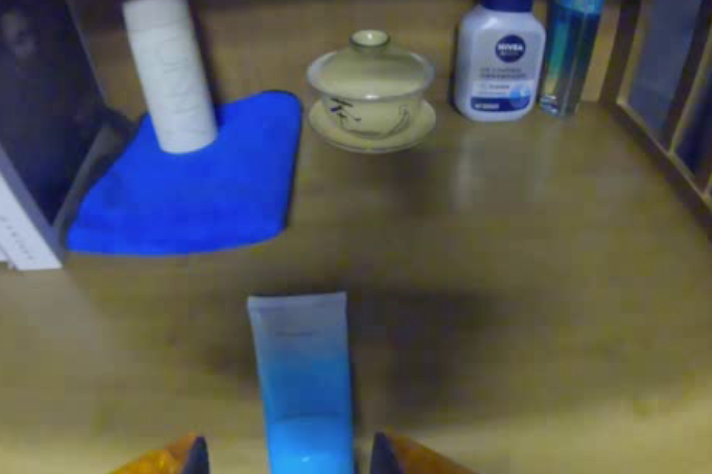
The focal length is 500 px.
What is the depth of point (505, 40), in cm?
27.8
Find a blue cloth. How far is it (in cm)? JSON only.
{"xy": [195, 203], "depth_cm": 27.3}
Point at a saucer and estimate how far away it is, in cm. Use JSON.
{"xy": [372, 144], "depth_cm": 30.5}
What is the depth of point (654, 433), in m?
0.163
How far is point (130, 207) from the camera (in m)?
0.274
